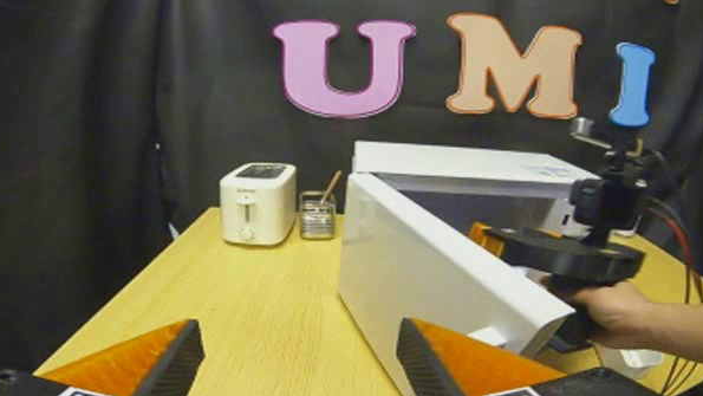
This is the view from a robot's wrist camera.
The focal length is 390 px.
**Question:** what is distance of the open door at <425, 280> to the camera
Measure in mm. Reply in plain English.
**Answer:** The estimated depth of the open door at <425, 280> from the camera is 291 millimetres.

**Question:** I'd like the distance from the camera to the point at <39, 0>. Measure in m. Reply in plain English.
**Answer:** The depth of the point at <39, 0> is 0.400 metres.

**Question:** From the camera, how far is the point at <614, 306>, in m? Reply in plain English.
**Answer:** The point at <614, 306> sits 0.227 metres from the camera.

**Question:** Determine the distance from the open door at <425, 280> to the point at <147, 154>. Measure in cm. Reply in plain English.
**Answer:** The direct distance between the open door at <425, 280> and the point at <147, 154> works out to 77.7 centimetres.

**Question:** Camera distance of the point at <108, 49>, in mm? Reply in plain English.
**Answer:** The point at <108, 49> sits 605 millimetres from the camera.

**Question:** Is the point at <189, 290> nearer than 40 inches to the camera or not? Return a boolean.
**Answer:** true

